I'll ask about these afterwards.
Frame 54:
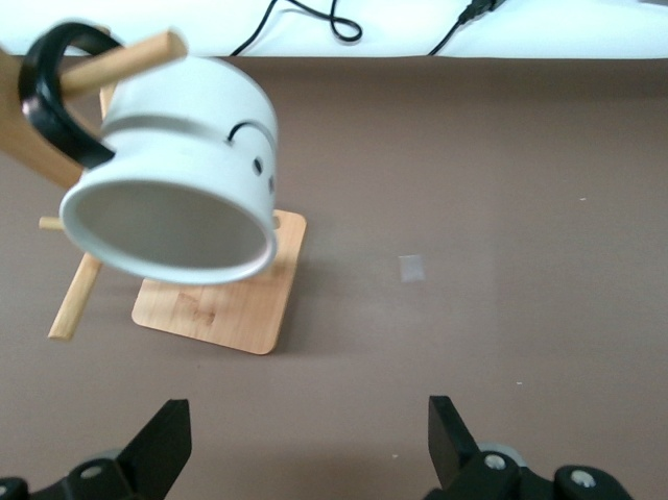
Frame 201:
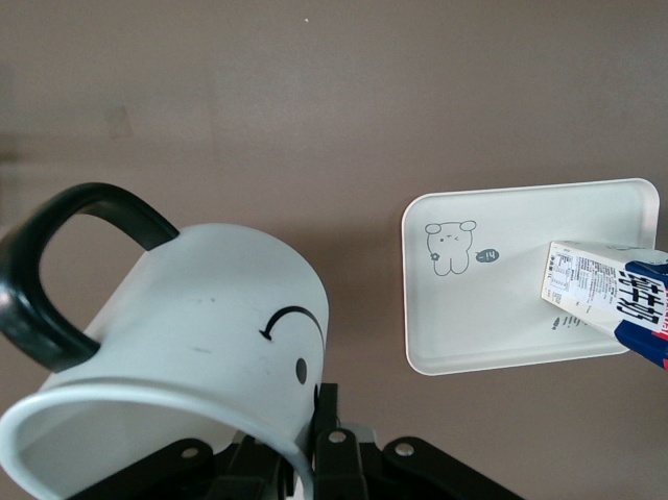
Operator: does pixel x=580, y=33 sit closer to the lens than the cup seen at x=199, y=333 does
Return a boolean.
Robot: false
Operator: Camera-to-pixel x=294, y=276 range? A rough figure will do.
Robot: about 6 inches
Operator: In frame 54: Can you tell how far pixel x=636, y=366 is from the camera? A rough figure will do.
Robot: about 16 inches
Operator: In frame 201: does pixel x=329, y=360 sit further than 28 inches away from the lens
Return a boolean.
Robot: false
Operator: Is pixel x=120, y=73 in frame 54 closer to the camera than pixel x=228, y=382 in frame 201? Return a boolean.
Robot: false
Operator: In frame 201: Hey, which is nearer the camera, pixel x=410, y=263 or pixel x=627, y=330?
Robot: pixel x=627, y=330
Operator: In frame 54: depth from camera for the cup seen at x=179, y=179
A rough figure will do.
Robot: about 6 inches
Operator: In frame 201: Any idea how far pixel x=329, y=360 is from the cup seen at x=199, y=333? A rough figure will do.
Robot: about 15 inches
